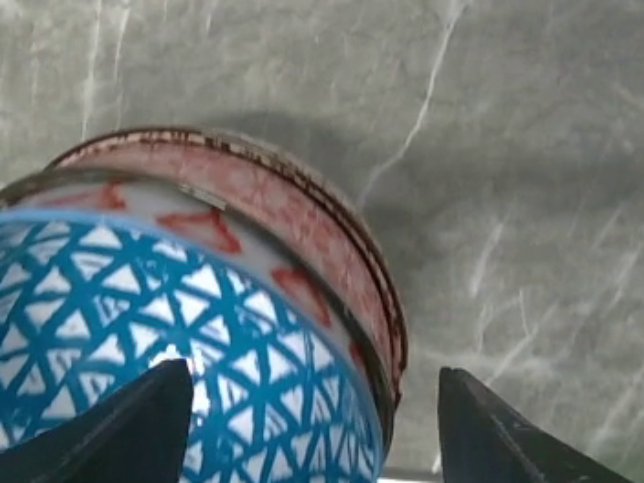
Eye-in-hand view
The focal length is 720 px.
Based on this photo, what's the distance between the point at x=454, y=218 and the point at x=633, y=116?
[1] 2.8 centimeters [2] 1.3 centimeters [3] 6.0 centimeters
[3]
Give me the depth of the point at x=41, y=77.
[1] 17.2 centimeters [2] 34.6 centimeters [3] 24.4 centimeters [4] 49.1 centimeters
[3]
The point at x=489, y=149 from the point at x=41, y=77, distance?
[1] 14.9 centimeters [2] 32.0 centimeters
[1]
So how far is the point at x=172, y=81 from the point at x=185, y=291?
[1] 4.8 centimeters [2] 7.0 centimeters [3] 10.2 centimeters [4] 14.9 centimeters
[2]
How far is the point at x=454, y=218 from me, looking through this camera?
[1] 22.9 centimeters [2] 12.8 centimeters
[1]
